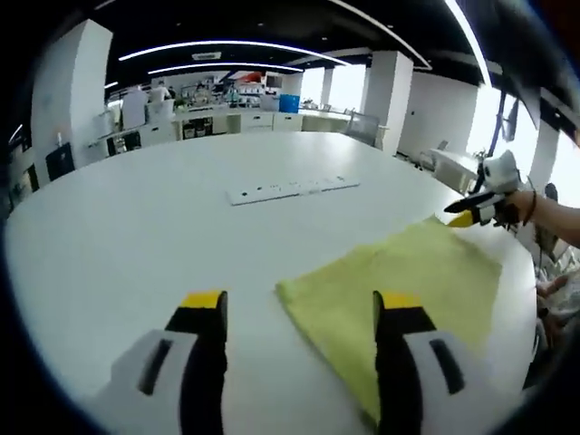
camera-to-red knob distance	not found
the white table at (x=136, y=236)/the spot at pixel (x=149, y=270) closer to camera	the spot at pixel (x=149, y=270)
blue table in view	no
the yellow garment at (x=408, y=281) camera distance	0.20 m
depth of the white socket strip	0.37 m
